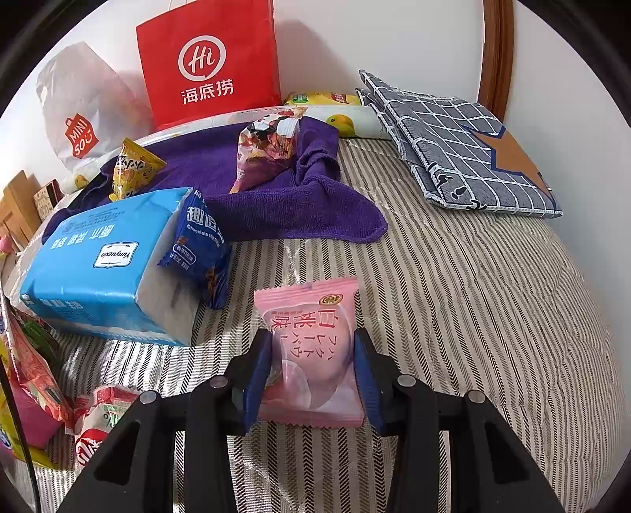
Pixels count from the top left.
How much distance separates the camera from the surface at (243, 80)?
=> 27.1 centimetres
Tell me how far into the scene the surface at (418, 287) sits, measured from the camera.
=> 14.6 centimetres
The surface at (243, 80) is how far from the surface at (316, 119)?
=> 14.5 centimetres
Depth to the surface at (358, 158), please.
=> 27.1 centimetres
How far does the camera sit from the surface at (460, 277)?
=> 15.0 centimetres
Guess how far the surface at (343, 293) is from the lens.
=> 12.5 centimetres
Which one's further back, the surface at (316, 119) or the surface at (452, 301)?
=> the surface at (316, 119)
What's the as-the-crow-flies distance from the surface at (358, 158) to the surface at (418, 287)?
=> 19.6 centimetres
